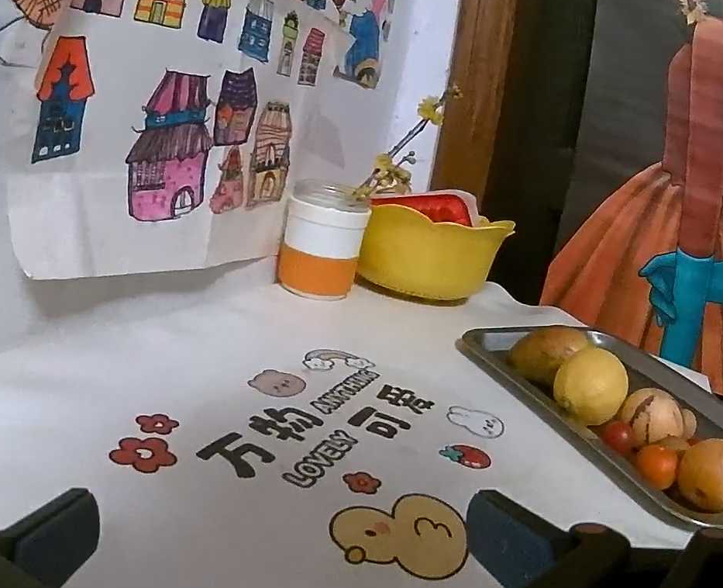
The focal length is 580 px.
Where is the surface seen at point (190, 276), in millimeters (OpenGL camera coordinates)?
(-140, 16, -459)

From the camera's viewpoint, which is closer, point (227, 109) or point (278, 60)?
point (227, 109)

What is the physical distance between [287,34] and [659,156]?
2.209 feet

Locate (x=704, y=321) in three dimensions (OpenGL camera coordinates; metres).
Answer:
(0.597, -0.031, -0.868)

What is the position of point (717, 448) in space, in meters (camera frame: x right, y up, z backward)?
(0.221, -0.086, -0.293)

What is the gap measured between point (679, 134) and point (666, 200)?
0.116 meters

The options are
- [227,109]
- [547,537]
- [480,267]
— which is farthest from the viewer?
[480,267]

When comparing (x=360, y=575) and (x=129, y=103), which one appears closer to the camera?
(x=360, y=575)

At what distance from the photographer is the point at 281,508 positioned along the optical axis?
0.232 metres

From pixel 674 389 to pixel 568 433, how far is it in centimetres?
18.2

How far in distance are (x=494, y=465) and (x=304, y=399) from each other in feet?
0.395

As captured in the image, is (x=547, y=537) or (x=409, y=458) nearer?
(x=547, y=537)

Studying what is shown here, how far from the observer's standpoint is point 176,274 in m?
0.441

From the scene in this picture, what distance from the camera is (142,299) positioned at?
40.5 cm

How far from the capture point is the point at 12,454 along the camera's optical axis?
0.213 metres

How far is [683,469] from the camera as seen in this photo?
303 mm

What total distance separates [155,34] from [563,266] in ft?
2.571

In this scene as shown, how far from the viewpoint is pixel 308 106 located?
0.568m

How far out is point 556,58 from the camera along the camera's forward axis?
885mm

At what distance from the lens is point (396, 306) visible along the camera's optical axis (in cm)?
60.8

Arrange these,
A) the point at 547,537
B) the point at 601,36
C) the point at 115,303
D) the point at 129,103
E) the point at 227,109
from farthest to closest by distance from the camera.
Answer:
the point at 601,36, the point at 227,109, the point at 115,303, the point at 129,103, the point at 547,537

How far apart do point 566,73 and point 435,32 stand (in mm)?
275

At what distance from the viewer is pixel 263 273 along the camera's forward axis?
1.850ft
